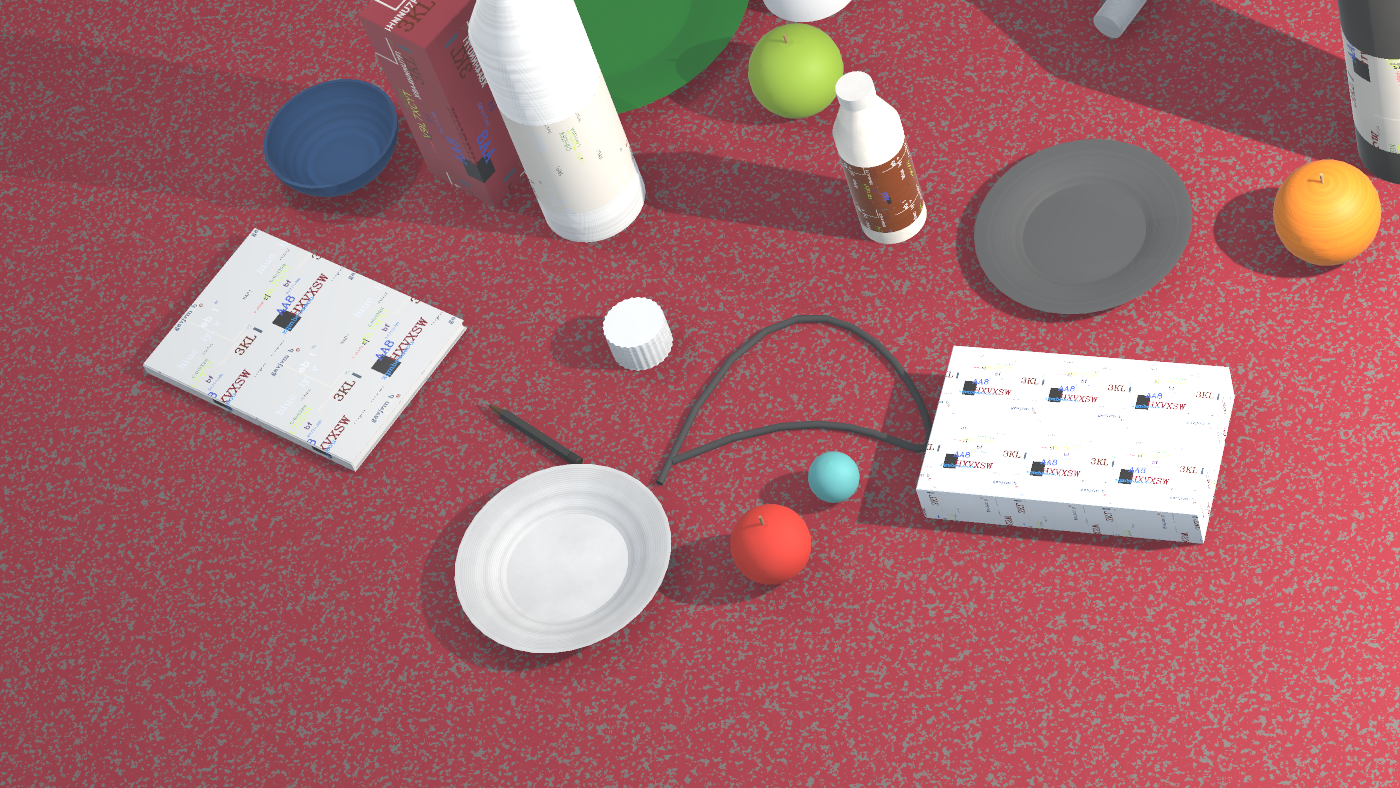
> In this picture, how far from the camera is the bottle seen at [877, 162]?
Options: 2.94 m | 1.49 m | 0.75 m | 0.38 m
2.94 m
> Depth reading at the pencil seen at [536, 435]?
Options: 2.99 m | 1.90 m
2.99 m
> Let me know the depth of the spot at pixel [954, 363].
Options: 1.90 m | 2.89 m
2.89 m
> Estimate depth: the cap seen at [637, 333].
Options: 2.99 m | 6.33 m | 13.37 m
2.99 m
> i need the depth for the book seen at [305, 348]
Options: 5.26 m | 8.95 m | 15.23 m | 3.09 m
3.09 m
